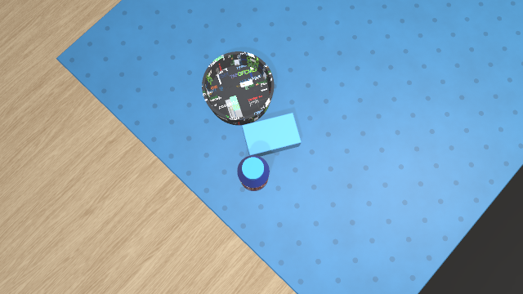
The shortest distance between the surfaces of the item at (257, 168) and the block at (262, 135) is 0.007m.
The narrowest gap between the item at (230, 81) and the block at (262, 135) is 0.005m.
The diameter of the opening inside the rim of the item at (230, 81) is 0.106m.
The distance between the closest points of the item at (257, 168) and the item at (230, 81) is 0.062m.
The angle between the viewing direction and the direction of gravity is 11°.
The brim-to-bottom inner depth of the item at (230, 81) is 0.038m.
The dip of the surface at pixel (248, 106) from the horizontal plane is 0°.
